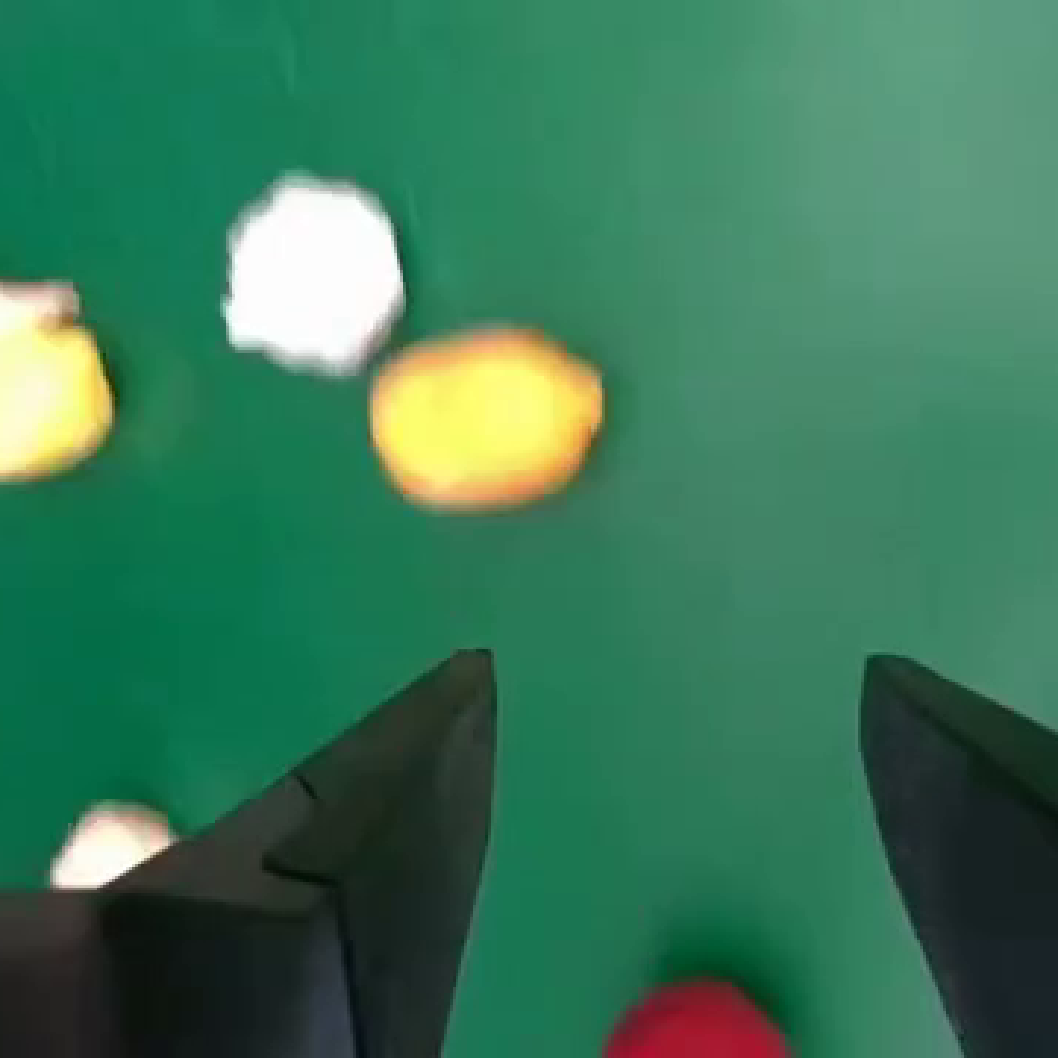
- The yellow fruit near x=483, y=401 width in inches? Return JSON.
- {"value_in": 2.9}
